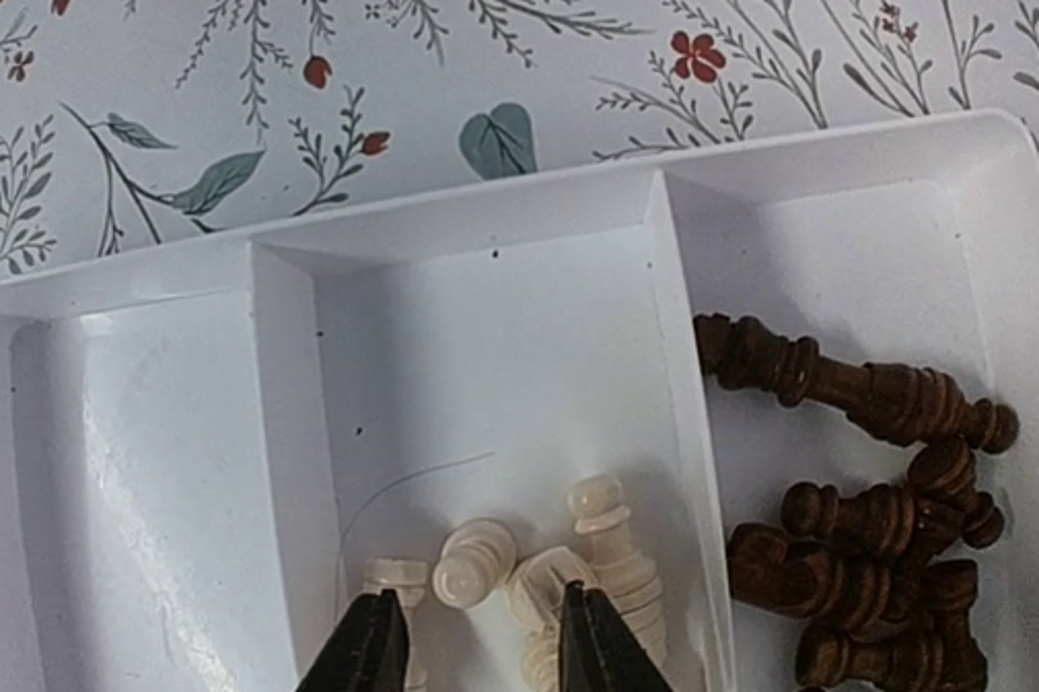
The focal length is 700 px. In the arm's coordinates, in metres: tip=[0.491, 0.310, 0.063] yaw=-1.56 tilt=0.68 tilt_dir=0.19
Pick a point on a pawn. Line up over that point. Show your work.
Pawn: pixel (480, 552)
Spot straight below the gripper: (508, 560)
Gap right in the picture ≈ -0.005 m
Gap up in the picture ≈ 0.002 m
Picture right, in the arm's axes = (cos(yaw), sin(yaw)) = (cos(-1.56), sin(-1.56)) = (0.011, -1.000)
Picture up, in the arm's axes = (-sin(yaw), cos(yaw)) = (1.000, 0.011)
Move = gap right * picture right + gap up * picture up = -0.005 * (0.011, -1.000) + 0.002 * (1.000, 0.011) = (0.002, 0.005) m
Goal = tip + move = (0.491, 0.310) + (0.002, 0.005) = (0.493, 0.315) m
Distance to move = sqrt(0.002^2 + 0.005^2) = 0.005 m
Lined up to begin with (within 0.02 m)? 0.005 < 0.02, so yes
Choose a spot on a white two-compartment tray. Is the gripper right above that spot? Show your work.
White two-compartment tray: pixel (173, 439)
Spot straight below the gripper: (508, 560)
Gap right in the picture ≈ -0.084 m
Gap up in the picture ≈ 0.025 m
Picture right, in the arm's axes = (cos(yaw), sin(yaw)) = (cos(-1.56), sin(-1.56)) = (0.011, -1.000)
Picture up, in the arm's axes = (-sin(yaw), cos(yaw)) = (1.000, 0.011)
Move = gap right * picture right + gap up * picture up = -0.084 * (0.011, -1.000) + 0.025 * (1.000, 0.011) = (0.024, 0.084) m
Goal = tip + move = (0.491, 0.310) + (0.024, 0.084) = (0.515, 0.394) m
Distance to move = sqrt(0.024^2 + 0.084^2) = 0.087 m
Lined up (within 0.02 m)? 0.087 >= 0.02, so no
